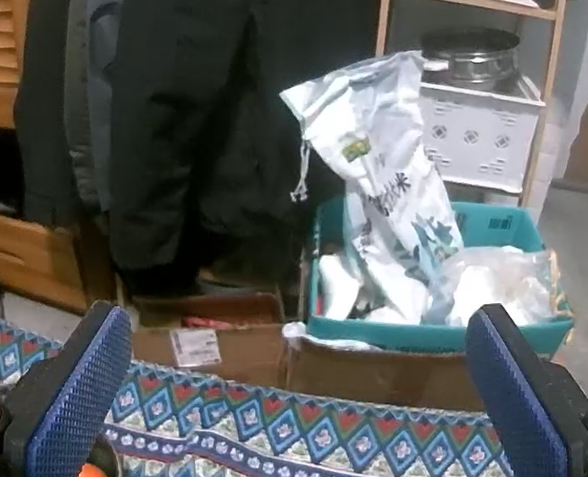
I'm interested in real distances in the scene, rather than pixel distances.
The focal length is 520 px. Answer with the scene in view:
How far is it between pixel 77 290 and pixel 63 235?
0.128m

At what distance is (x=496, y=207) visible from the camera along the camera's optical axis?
0.817 meters

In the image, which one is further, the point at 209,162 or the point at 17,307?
the point at 17,307

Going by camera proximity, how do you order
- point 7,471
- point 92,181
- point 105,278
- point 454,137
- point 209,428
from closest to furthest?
point 7,471
point 209,428
point 92,181
point 454,137
point 105,278

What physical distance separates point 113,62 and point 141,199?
0.601 feet

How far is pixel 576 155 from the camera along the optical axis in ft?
5.218

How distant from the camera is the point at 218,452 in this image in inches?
16.36

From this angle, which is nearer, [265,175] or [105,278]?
[265,175]

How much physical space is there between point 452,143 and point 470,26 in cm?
32.0

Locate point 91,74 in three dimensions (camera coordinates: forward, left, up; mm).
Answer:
(626, 268, 210)

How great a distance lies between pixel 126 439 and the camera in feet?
1.475

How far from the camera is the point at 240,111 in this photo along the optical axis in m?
0.718

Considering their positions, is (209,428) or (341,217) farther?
(341,217)

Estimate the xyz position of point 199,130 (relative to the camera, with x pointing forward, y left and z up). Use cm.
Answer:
(66.7, 12.4, 14.0)

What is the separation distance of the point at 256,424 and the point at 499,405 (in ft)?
1.285

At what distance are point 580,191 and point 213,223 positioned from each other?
1.413 metres

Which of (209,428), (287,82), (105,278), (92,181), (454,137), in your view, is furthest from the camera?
(105,278)

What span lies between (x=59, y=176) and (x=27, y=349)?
0.317 metres

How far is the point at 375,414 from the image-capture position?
0.470 metres

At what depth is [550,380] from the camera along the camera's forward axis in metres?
0.086

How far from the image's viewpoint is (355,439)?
1.490 feet

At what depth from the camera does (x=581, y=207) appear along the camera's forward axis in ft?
5.128

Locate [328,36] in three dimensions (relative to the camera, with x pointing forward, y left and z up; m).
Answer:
(0.691, -0.048, 0.280)
